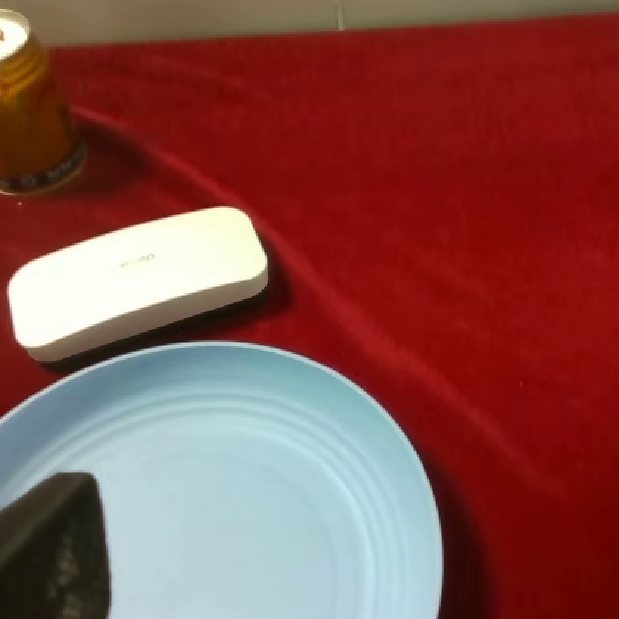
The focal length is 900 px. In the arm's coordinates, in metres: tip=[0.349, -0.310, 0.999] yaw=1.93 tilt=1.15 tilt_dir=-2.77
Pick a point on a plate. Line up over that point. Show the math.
Plate: pixel (285, 537)
Where the gripper would land: below the image
Error right in the image ≈ -0.060 m
Error up in the image ≈ 0.135 m
Image right, in the arm's axes = (cos(yaw), sin(yaw)) = (cos(1.93), sin(1.93)) = (-0.352, 0.936)
Image up, in the arm's axes = (-sin(yaw), cos(yaw)) = (-0.936, -0.352)
Move = error right × image right + error up × image up = -0.060 × (-0.352, 0.936) + 0.135 × (-0.936, -0.352) = (-0.105, -0.104) m
New position = tip + move = (0.349, -0.310) + (-0.105, -0.104) = (0.244, -0.414) m
Length of the move = √((-0.105)² + (-0.104)²) = 0.148 m
Already lined up (within 0.02 m)? 0.148 ≥ 0.02, so no
